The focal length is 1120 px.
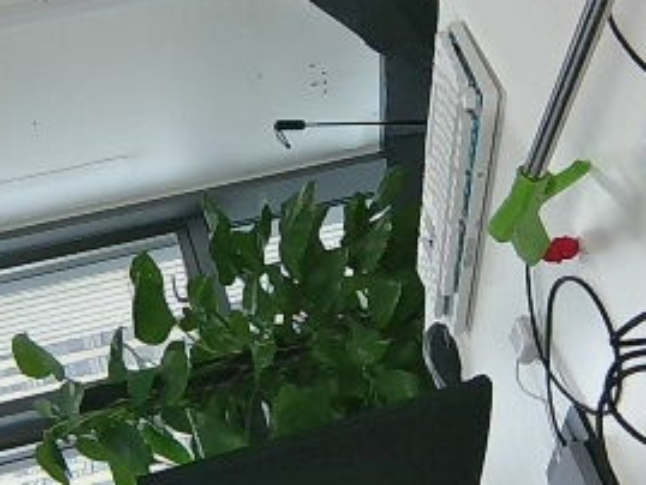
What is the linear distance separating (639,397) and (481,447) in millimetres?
151

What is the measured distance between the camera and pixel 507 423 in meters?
1.397

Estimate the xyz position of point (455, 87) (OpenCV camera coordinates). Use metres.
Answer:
(0.147, -0.173, 1.254)

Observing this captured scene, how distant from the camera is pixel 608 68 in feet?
3.039

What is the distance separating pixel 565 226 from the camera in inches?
43.15

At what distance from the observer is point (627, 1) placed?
2.842 ft

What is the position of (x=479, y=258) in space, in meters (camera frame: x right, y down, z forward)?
(0.191, 0.019, 1.379)

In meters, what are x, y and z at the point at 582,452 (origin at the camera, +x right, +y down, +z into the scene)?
(0.259, 0.211, 1.130)

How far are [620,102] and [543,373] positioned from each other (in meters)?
0.407

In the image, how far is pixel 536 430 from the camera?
1299 millimetres

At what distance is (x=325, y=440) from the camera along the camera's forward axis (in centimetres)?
94.3

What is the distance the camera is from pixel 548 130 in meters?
0.896

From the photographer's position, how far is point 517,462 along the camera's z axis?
1397 millimetres

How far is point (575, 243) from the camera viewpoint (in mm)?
1066
